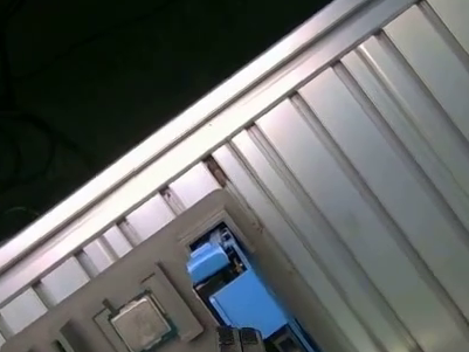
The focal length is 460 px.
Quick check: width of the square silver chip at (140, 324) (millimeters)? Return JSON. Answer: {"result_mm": 34}
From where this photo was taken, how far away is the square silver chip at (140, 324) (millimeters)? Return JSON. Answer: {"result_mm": 323}
